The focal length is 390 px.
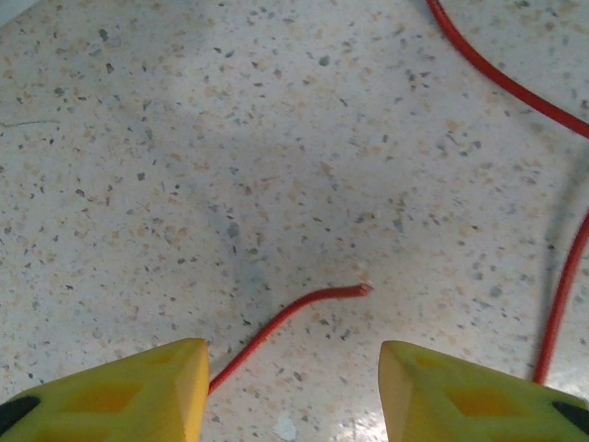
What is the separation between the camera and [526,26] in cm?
11.2

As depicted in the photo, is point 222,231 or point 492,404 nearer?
point 492,404

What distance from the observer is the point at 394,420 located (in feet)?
0.269

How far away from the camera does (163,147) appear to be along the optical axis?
0.438ft

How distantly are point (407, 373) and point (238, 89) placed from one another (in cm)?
9.9

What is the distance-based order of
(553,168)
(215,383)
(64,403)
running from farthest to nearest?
(215,383) > (553,168) > (64,403)

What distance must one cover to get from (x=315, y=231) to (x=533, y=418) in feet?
0.257

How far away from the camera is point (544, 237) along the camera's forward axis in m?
0.115

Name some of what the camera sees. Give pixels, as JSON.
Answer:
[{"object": "red cable", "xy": [363, 289]}]

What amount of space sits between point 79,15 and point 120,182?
6.2cm

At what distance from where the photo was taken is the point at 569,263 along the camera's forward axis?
0.112m

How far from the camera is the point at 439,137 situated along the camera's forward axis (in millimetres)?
118

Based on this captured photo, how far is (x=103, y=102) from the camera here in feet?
0.446

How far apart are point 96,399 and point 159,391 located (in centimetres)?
1.4

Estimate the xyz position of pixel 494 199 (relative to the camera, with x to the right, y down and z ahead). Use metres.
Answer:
(0.060, -0.006, 0.117)

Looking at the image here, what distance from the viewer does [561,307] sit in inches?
4.46

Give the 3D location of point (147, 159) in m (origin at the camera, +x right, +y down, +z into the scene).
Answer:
(-0.052, -0.022, 0.135)

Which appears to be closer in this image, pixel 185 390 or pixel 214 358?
pixel 185 390
